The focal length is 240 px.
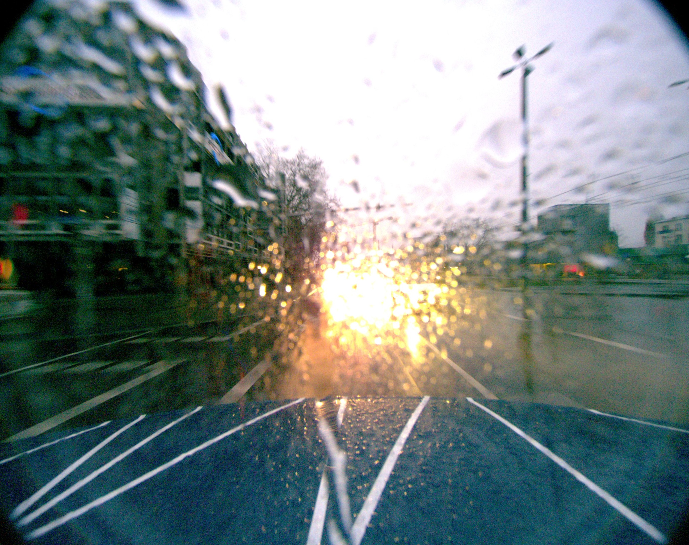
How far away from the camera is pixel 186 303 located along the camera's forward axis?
1471 cm

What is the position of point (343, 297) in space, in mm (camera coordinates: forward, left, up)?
(20552, 233, -1902)

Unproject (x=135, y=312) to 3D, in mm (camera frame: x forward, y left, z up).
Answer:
(11449, 9943, -1742)

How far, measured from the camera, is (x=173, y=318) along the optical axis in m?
10.1

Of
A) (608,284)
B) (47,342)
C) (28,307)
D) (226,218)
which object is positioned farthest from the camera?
(226,218)

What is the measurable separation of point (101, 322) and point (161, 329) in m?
3.37

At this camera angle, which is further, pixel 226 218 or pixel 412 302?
pixel 226 218

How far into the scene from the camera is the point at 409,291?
38.0 feet

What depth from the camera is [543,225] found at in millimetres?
48456

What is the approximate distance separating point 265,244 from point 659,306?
42490mm

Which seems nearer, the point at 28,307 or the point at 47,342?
the point at 47,342

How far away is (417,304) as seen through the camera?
1190cm

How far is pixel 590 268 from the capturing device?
45.4 meters

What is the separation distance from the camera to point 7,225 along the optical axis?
1511 cm

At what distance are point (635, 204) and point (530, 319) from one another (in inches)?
419

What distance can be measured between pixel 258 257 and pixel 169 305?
2422 cm

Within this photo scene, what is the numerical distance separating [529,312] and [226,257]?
2628cm

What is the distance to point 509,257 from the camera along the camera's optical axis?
58758 mm

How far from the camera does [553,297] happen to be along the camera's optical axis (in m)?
15.4

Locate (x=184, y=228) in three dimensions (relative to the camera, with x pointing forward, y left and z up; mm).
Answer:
(17602, 11751, 3366)

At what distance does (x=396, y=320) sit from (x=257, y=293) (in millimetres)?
15138

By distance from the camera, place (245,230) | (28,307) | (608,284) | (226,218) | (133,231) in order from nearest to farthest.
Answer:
(28,307) < (133,231) < (608,284) < (226,218) < (245,230)

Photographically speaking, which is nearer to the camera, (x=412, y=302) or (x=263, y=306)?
(x=412, y=302)
